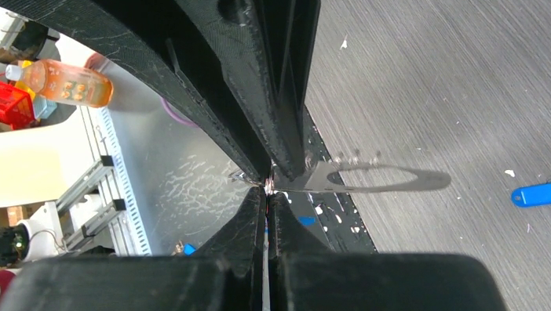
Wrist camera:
How far does pixel (507, 260) lie from the point of view of this shot?
=> roughly 39.6 centimeters
Depth comparison between pixel (102, 117) and pixel (433, 241): which is farther?
=> pixel (102, 117)
Would you say pixel (271, 82) sits under 6.4 centimeters away from the camera? Reply YES or NO.
=> NO
Give me the range from the camera to pixel (348, 215).
=> roughly 50.3 centimeters
Estimate how far from the lens pixel (450, 132) is.
=> roughly 43.2 centimeters
Tell me the distance from the viewpoint to pixel (275, 81).
=> roughly 11.9 centimeters
